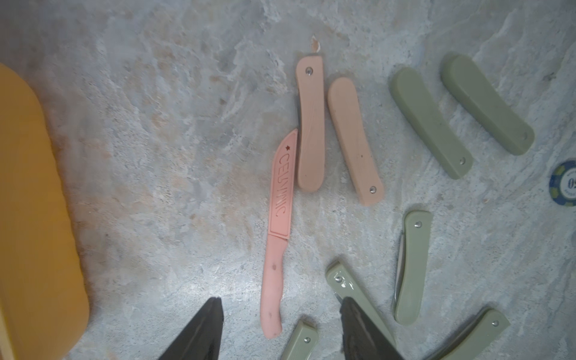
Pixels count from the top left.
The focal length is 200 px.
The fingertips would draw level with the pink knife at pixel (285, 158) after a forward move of 0.102 m.
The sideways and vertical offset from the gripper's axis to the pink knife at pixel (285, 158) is 0.002 m right and 0.032 m up.
